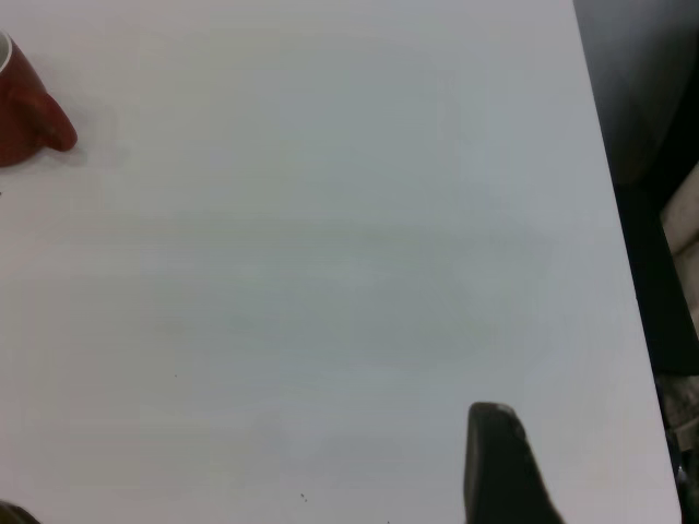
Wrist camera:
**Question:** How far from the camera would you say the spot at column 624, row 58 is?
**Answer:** ~1090 mm

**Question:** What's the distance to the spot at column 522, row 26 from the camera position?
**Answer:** ~671 mm

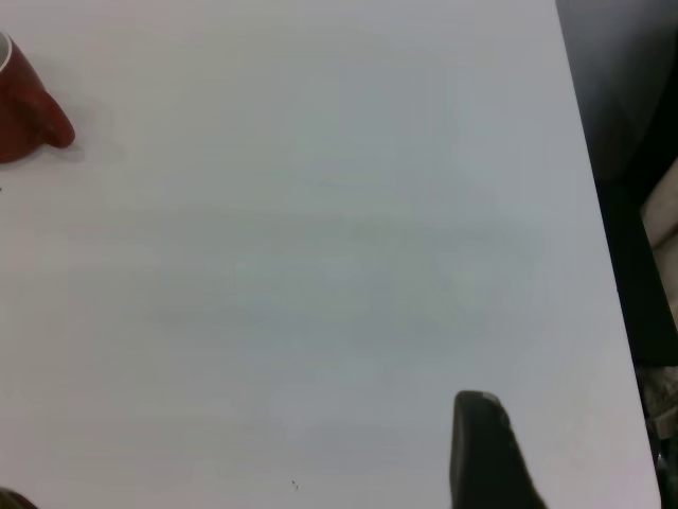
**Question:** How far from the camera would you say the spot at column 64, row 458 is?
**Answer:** ~450 mm

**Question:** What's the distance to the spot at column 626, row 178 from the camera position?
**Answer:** ~1294 mm

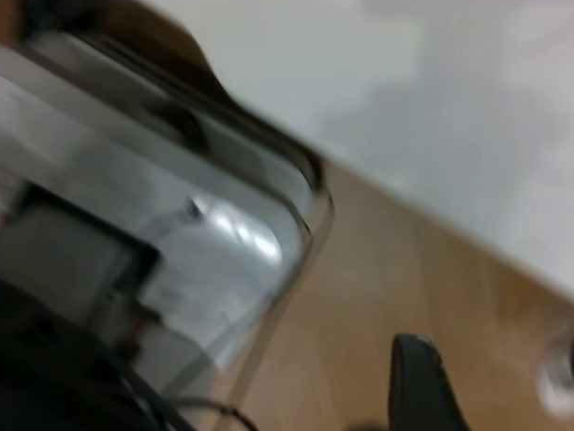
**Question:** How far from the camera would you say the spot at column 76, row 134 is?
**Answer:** ~414 mm

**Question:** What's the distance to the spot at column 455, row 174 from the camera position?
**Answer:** ~401 mm

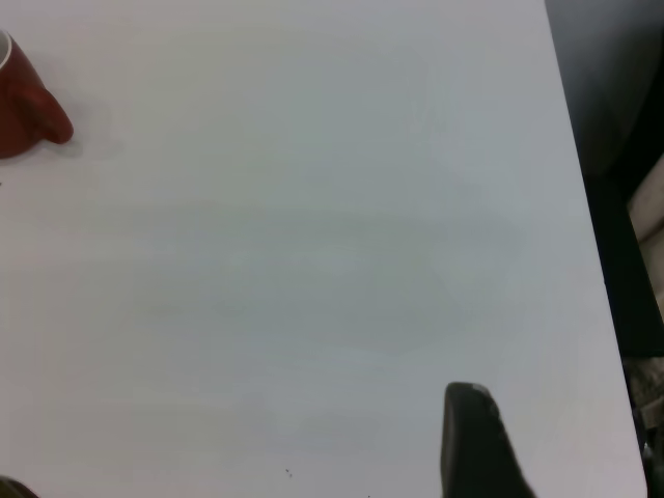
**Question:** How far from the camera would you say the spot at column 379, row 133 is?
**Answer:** ~597 mm

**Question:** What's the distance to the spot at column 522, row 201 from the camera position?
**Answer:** ~565 mm

